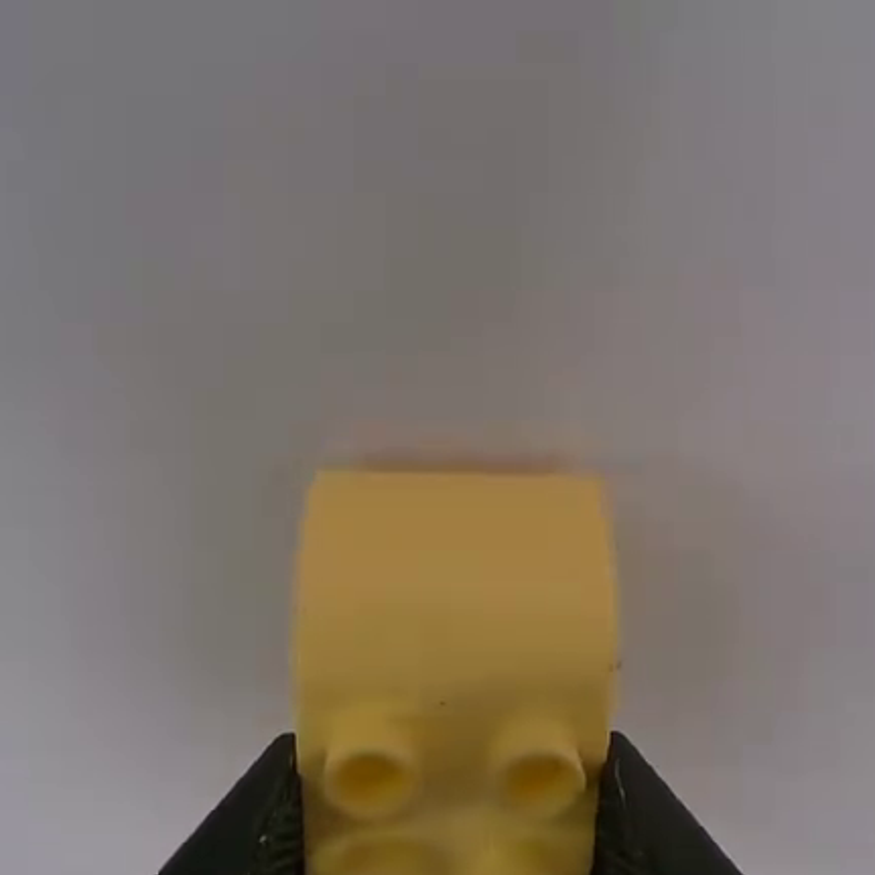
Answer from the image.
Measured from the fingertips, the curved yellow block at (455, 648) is 2.4 cm away.
